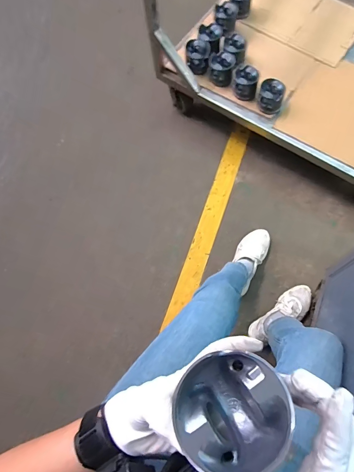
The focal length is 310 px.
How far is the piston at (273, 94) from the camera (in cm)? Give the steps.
Opposite edges: (271, 77), (271, 115)
Physical size ≈ 13.3 cm
Apparent size = 115 - 77 = 38 px
Depth = focal length × physical size / apparent size = 310 × 13.3 / 38 = 108.5 cm
